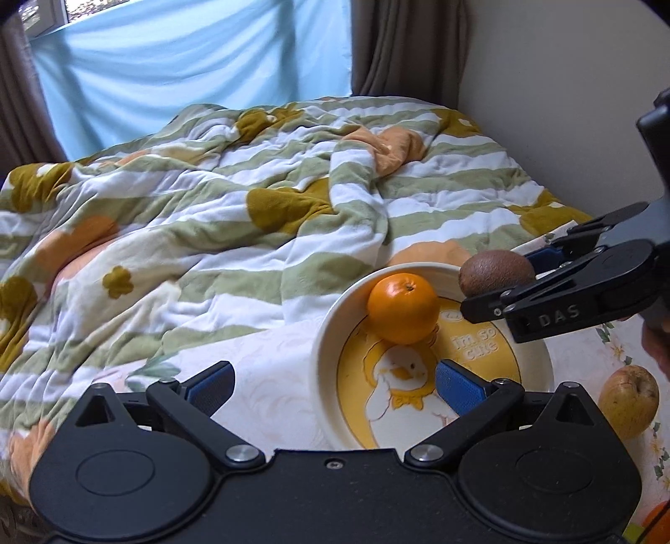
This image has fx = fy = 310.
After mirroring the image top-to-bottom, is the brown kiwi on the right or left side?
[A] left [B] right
[B]
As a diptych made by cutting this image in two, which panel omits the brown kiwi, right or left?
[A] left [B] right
[A]
